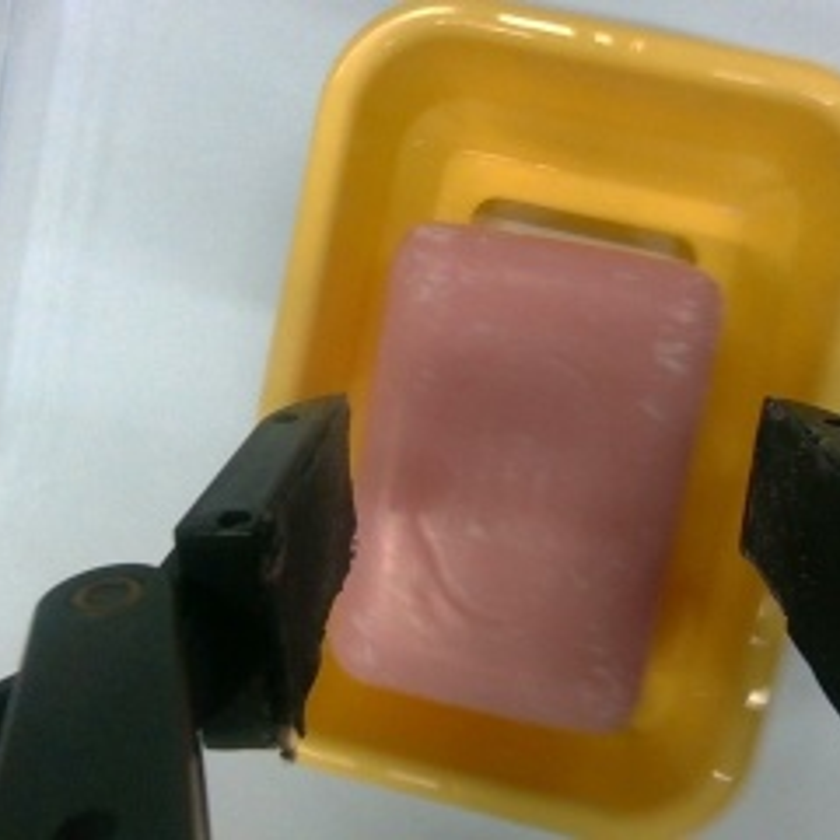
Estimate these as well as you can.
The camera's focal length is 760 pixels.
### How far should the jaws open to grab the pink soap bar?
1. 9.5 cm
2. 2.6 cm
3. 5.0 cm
3

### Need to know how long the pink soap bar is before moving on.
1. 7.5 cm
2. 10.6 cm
1

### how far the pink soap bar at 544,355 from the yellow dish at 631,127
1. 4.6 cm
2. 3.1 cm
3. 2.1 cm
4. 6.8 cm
1

